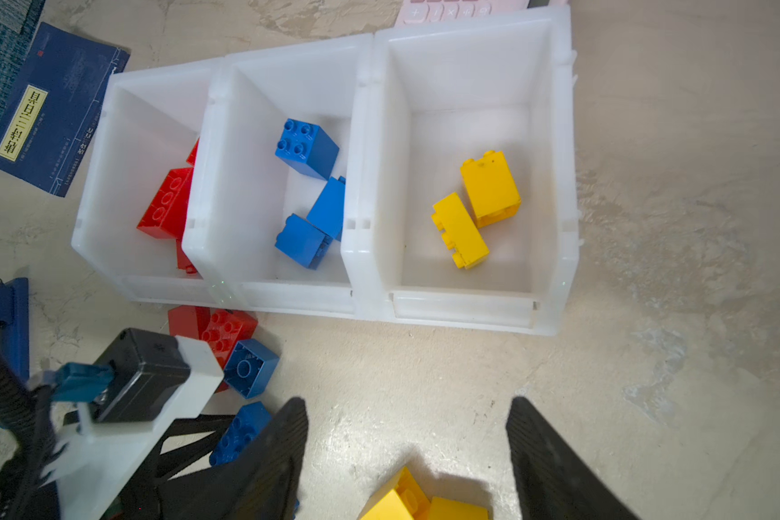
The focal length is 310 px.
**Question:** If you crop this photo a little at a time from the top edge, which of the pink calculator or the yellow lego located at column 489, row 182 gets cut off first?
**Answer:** the pink calculator

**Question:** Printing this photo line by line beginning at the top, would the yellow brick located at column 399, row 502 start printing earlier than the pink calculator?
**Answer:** no

